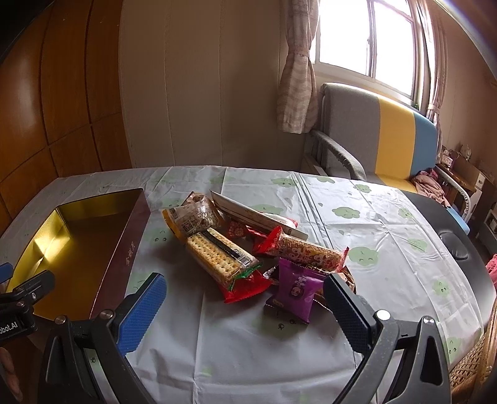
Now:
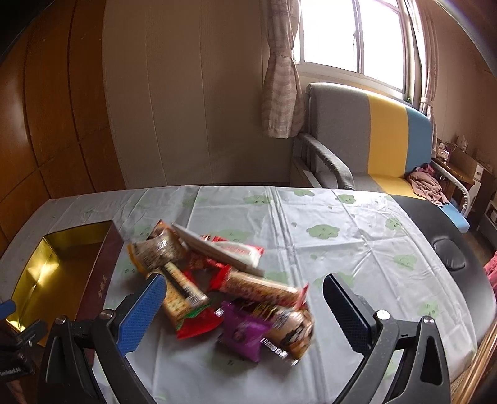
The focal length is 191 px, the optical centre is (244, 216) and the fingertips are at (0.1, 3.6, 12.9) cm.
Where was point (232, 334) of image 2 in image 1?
[290, 289]
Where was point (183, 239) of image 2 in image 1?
[223, 207]
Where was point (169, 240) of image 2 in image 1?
[209, 207]
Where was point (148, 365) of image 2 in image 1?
[188, 337]
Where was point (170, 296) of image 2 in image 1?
[217, 257]
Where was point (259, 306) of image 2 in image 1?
[308, 266]
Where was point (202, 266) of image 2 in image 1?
[242, 234]
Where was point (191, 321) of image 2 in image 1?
[241, 283]
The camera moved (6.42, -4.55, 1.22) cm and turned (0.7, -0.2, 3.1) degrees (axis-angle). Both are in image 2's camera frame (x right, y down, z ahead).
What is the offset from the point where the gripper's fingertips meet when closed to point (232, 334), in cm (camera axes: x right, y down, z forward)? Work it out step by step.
In image 1: (290, 289)
Lens distortion: too large to triangulate
Estimated depth ≈ 17.2 cm
Right of the camera ≈ -1.2 cm
Down from the camera ≈ 12.2 cm
Offset = (right, down, depth) - fingertips = (-1.2, 12.2, 17.2) - (0.1, 3.6, 12.9) = (-1.3, 8.6, 4.3) cm
Would closing now pinch that exact spot? no
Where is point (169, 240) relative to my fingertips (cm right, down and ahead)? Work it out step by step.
In image 1: (209, 207)
Lens distortion: too large to triangulate
Estimated depth ≈ 28.3 cm
Right of the camera ≈ -11.7 cm
Down from the camera ≈ 3.7 cm
Offset = (right, down, depth) - fingertips = (-11.7, 3.7, 28.3) - (0.1, 3.6, 12.9) = (-11.8, 0.1, 15.4) cm
Would closing now pinch that exact spot? no
